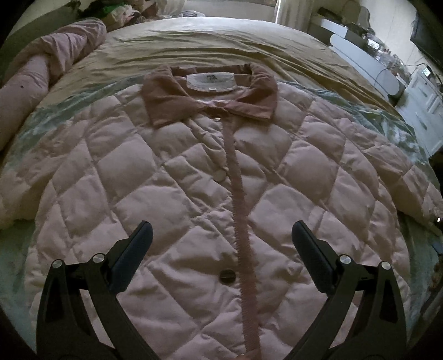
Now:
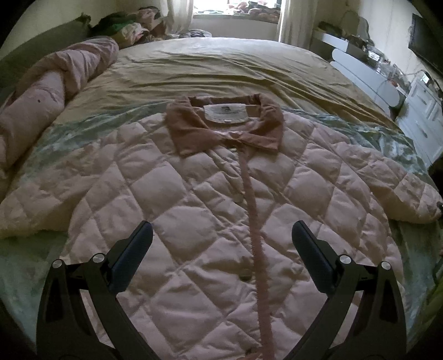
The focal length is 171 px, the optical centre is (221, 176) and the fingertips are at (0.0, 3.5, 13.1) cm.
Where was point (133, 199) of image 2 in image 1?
[98, 179]
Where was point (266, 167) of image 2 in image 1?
[256, 139]
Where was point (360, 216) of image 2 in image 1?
[369, 204]
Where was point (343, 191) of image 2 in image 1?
[348, 173]
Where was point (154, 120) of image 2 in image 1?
[129, 91]
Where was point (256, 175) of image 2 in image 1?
[244, 149]
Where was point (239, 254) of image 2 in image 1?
[218, 248]
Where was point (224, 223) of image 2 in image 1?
[201, 207]
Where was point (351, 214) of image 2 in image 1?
[358, 200]
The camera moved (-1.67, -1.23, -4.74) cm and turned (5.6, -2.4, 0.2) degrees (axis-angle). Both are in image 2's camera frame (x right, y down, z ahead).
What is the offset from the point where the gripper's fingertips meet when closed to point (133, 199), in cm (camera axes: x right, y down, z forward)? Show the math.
Same point in image 1: (98, 179)
Lens distortion: too large to triangulate
Depth: about 21.6 cm
Right of the camera: about -12.3 cm
Down from the camera: about 3.2 cm
From the fingertips = (right, down, depth) - fingertips = (-12.3, 3.2, 21.6) - (0.0, 3.5, 13.1) = (-12.3, -0.3, 8.5) cm
Is that point where the fingertips would close? no
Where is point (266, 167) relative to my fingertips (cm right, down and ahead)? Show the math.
Same point in image 1: (256, 139)
Lens distortion: too large to triangulate
Depth: about 25.5 cm
Right of the camera: about 6.9 cm
Down from the camera: about -1.4 cm
From the fingertips = (right, down, depth) - fingertips = (6.9, -1.4, 25.5) - (0.0, 3.5, 13.1) = (6.9, -4.9, 12.4) cm
Is that point where the fingertips would close? no
